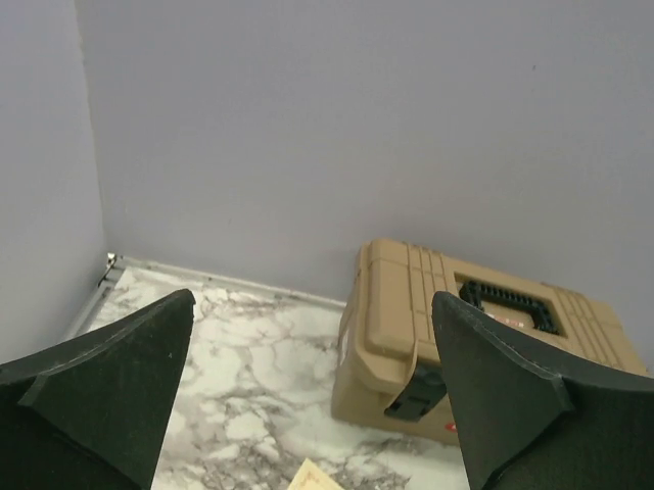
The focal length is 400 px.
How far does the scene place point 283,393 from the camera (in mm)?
623

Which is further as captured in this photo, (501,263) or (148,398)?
(501,263)

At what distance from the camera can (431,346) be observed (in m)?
0.485

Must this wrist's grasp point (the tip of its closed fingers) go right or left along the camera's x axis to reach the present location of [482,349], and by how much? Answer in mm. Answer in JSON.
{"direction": "right", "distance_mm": 45}

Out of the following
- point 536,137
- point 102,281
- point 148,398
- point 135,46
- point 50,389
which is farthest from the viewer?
point 102,281

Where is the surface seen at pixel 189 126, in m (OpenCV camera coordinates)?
(-0.207, -0.182, 0.586)

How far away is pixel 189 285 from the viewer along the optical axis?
2.386 ft

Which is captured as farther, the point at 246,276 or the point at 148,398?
the point at 246,276

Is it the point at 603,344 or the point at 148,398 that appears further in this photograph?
the point at 603,344

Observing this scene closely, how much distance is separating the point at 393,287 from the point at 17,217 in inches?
18.49

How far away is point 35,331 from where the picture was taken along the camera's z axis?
1.834ft

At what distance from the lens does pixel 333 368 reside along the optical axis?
682 mm

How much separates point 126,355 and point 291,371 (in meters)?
0.583

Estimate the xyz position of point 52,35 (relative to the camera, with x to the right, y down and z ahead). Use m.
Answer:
(-0.320, -0.248, 0.457)

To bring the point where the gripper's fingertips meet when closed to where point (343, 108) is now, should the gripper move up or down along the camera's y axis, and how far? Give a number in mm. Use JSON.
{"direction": "up", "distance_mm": 218}

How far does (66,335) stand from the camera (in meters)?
0.599

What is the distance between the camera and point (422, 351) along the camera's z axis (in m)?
0.480

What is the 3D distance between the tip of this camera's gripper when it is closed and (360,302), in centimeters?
40.0

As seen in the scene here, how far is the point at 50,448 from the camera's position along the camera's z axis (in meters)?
0.073

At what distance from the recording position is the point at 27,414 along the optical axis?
0.068 metres

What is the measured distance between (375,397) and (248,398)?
0.194 meters

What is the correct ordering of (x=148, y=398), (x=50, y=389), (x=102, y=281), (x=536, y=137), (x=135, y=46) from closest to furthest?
1. (x=50, y=389)
2. (x=148, y=398)
3. (x=135, y=46)
4. (x=536, y=137)
5. (x=102, y=281)

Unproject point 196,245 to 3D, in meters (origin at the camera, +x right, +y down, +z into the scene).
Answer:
(-0.243, -0.008, 0.728)

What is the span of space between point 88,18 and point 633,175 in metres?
0.802

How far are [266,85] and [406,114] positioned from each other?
199 mm

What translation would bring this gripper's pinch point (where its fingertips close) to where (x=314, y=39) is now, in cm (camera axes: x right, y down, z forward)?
(-1.4, -28.8, 35.9)

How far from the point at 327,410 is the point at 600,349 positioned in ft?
1.349
